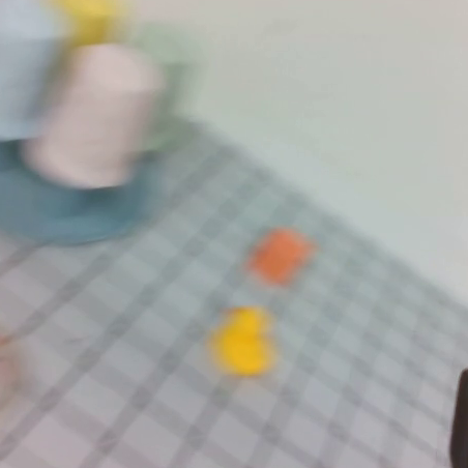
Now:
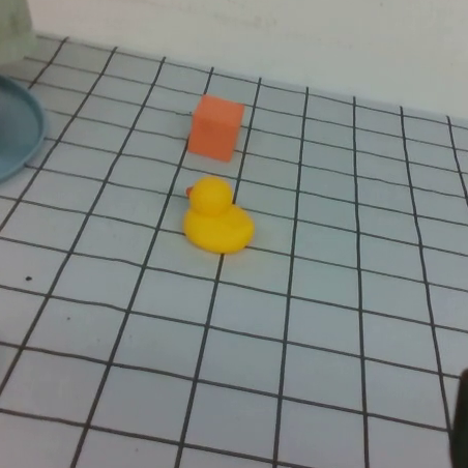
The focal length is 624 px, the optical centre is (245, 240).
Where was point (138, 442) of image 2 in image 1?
out of view
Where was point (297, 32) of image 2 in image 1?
[378, 200]
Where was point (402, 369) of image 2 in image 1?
out of view
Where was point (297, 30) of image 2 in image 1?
[379, 199]
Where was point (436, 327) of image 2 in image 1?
out of view
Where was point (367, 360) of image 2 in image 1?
out of view
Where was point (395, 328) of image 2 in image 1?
out of view
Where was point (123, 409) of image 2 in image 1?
out of view
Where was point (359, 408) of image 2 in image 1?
out of view
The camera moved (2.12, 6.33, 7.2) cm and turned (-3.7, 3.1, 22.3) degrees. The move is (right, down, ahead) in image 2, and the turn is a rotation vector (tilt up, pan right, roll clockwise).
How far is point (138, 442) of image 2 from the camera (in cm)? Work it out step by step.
In image 1: out of view, so can't triangulate
Estimated depth: about 29.6 cm
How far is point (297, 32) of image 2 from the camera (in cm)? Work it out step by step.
In image 1: (378, 200)
Lens distortion: small
Corrected for the turn = (378, 200) rotated by (3.7, -3.1, -22.3) degrees = (312, 120)
Disparity in y = 120 - 32 = 88 px
Pixels from centre = 120 - 240 = -120 px
Depth = (focal length * move down - pixels from centre * move ahead) / disparity = (624 * 6.33 - (-120) * 7.2) / 88 = (3949.92 - (-864)) / 88 = 4813.92 / 88 = 54.7 cm
